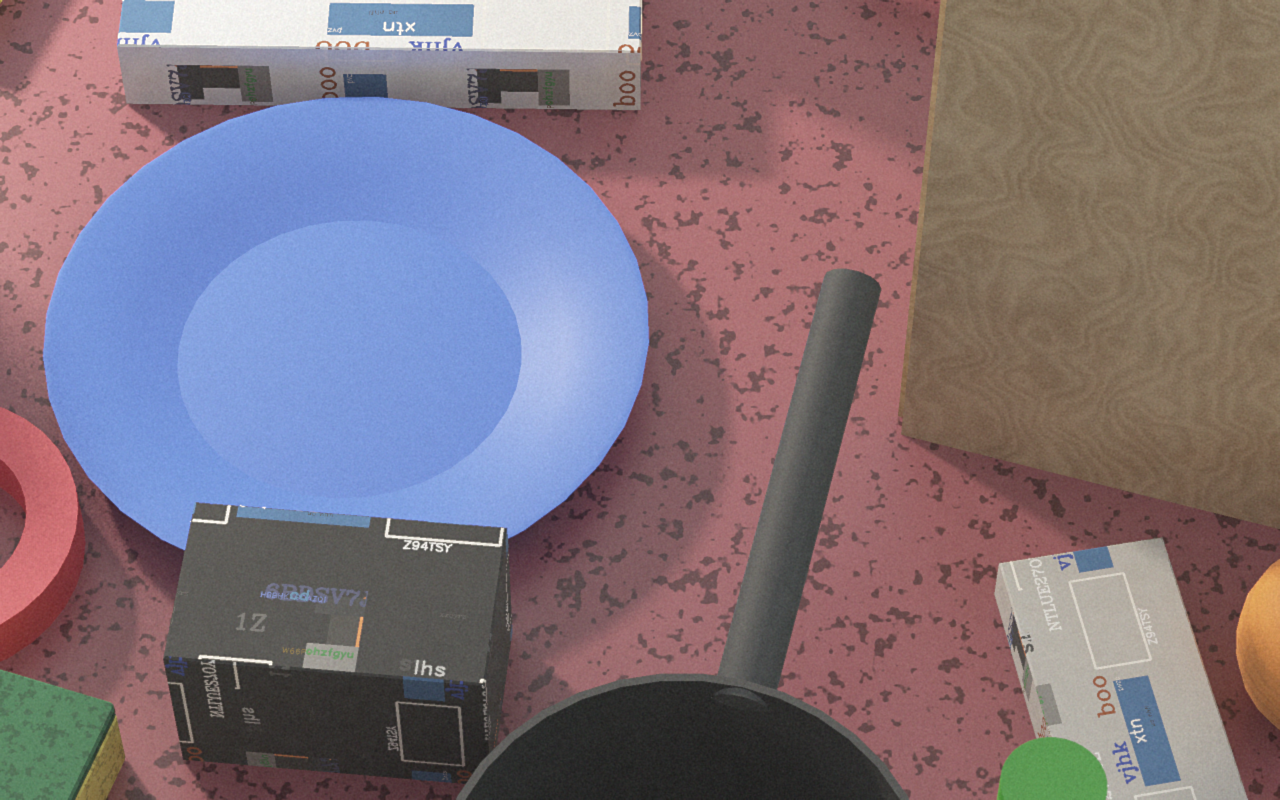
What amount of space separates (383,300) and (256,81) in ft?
0.398

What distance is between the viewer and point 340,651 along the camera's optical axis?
131.4cm

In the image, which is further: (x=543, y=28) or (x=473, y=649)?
(x=543, y=28)

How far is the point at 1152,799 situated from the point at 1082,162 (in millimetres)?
236

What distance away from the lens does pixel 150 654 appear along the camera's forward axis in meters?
1.399

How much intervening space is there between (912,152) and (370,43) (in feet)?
0.762

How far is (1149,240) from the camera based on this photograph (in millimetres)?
1318

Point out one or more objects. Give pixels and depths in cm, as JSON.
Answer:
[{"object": "box", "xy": [339, 642], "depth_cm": 131.6}]

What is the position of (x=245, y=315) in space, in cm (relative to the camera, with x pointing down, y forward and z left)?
(-3.4, 148.8, 16.0)

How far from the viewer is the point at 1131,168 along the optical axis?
1.290 m

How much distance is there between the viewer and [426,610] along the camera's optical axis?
1324 millimetres

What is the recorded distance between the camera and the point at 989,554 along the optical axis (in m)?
1.427

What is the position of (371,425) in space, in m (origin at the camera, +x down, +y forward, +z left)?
(0.010, 1.457, 0.107)

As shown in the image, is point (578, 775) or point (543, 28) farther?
point (543, 28)

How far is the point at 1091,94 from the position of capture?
1.265 metres

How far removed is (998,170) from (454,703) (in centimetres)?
27.4

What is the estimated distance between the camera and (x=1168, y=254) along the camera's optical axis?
1321mm

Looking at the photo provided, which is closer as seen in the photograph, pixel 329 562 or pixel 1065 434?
pixel 329 562
